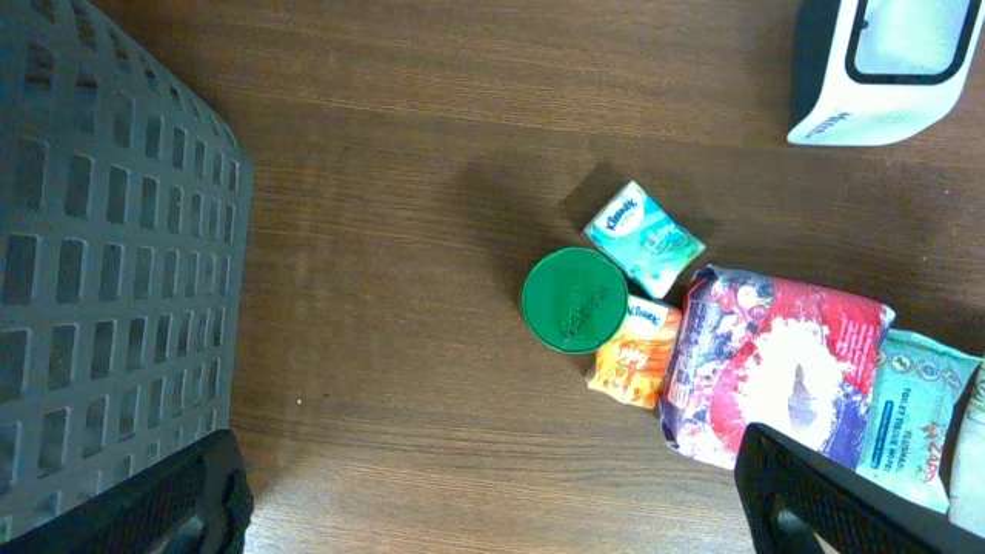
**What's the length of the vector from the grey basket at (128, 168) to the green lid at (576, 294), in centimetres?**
approximately 24.8 cm

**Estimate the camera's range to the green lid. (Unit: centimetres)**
approximately 31.0 cm

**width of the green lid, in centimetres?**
approximately 6.5 cm

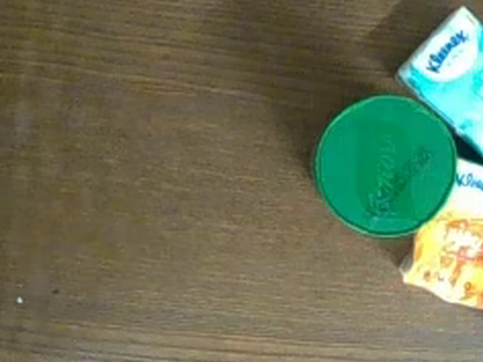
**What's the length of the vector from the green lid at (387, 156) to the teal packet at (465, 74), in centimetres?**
approximately 8.3 cm

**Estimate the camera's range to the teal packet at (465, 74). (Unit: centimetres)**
approximately 36.0 cm

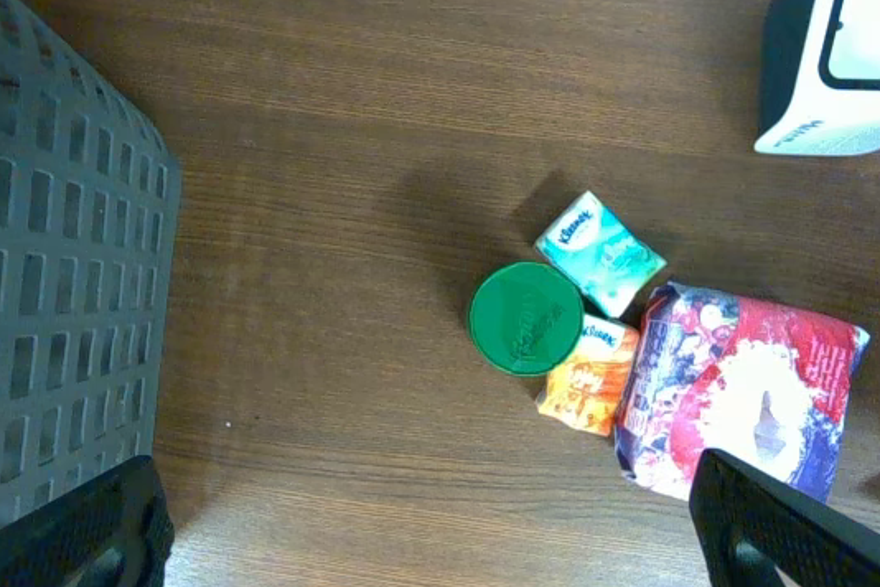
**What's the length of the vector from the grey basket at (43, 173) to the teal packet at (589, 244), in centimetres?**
approximately 30.8 cm

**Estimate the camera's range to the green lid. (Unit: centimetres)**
approximately 31.0 cm

